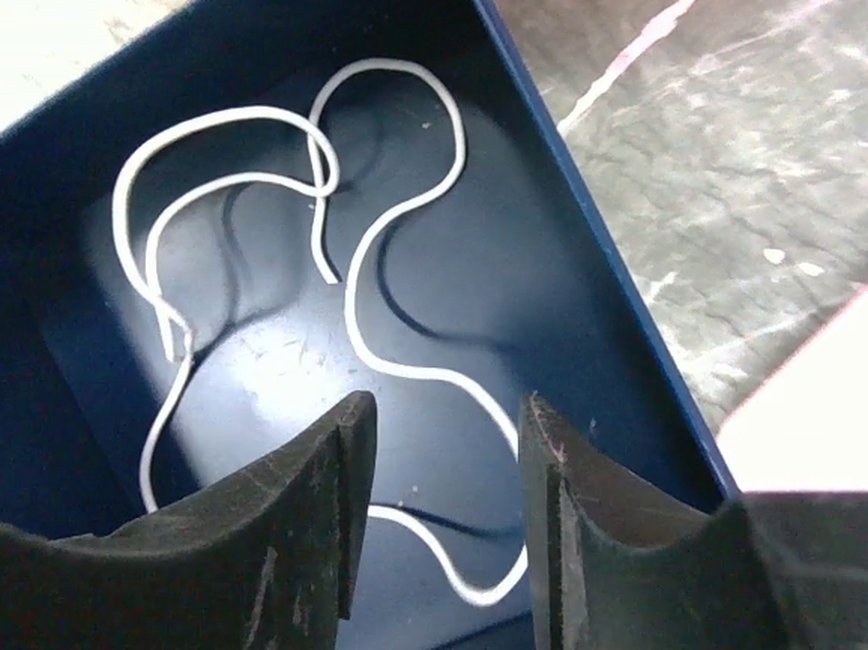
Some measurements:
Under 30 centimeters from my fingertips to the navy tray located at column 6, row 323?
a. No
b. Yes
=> b
